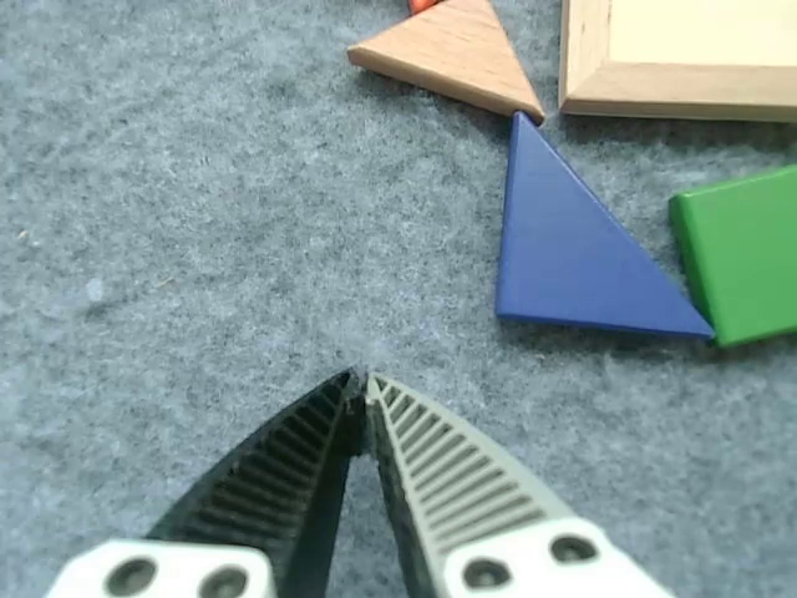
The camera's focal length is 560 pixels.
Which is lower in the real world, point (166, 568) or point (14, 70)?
It's point (14, 70).
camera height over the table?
The camera is at 5.2 in.
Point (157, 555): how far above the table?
It's 2.4 in up.
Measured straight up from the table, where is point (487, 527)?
Its height is 2.0 in.
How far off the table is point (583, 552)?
Its height is 2.2 in.
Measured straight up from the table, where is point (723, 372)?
It's 0.0 in up.
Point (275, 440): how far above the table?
Its height is 1.3 in.
